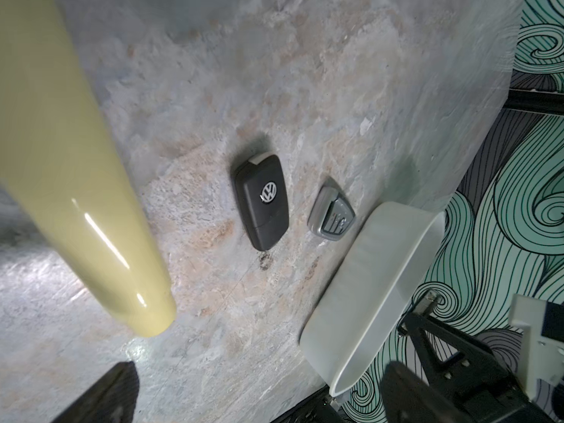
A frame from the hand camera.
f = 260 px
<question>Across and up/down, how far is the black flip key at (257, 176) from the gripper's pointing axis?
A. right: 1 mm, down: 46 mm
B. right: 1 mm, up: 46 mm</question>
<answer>B.</answer>
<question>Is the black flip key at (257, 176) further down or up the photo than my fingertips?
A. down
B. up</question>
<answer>B.</answer>
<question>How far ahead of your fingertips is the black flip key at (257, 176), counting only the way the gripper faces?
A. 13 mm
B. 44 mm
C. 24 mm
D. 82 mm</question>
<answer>D.</answer>
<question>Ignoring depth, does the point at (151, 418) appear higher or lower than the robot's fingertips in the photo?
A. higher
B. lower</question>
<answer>B.</answer>
